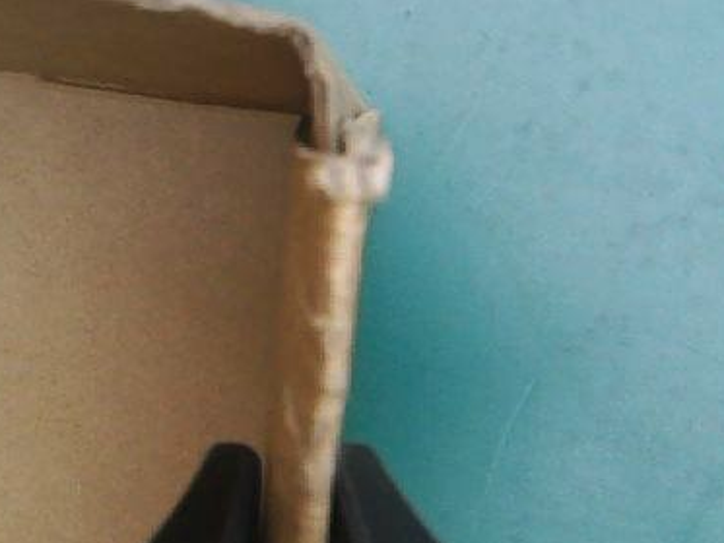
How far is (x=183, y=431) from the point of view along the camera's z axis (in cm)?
18.6

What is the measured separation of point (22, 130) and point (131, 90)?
0.073 ft

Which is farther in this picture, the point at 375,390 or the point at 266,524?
the point at 375,390

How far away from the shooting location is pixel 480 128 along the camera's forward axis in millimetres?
186

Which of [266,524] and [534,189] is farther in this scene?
[534,189]

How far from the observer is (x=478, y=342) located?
0.627 feet

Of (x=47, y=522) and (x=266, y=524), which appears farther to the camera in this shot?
(x=47, y=522)

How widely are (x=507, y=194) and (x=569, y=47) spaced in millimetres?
30

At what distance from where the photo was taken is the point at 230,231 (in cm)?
17.6

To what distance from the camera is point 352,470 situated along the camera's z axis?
0.11m

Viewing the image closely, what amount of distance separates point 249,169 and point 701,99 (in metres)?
0.09

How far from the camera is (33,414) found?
0.19 meters

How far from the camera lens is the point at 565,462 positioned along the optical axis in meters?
0.19

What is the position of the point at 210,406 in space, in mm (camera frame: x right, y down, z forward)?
(-29, 26, 185)

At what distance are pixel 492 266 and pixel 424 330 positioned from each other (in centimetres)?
1.8

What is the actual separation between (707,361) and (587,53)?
63 millimetres

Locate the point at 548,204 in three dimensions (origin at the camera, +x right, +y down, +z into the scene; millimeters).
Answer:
(35, -13, 187)

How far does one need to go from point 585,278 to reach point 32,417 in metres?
0.11

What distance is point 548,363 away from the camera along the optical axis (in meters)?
0.19

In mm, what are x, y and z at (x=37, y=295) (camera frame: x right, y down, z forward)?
(-62, 5, 181)

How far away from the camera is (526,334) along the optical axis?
0.626 ft
